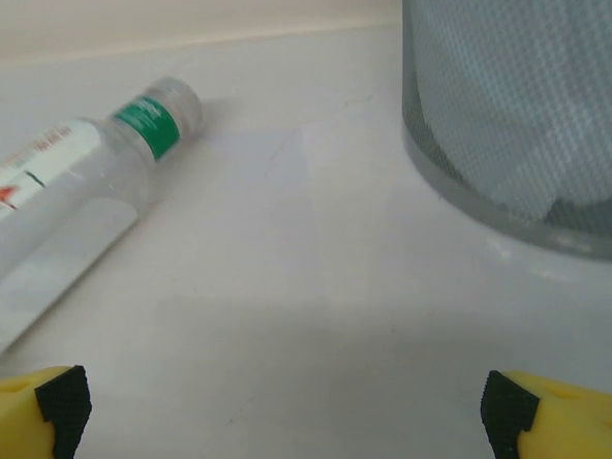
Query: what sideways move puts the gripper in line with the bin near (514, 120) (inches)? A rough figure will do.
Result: The arm's lateral step to align the jaws with the bin near (514, 120) is 4 in right.
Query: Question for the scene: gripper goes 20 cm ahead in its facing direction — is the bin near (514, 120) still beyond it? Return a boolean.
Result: False
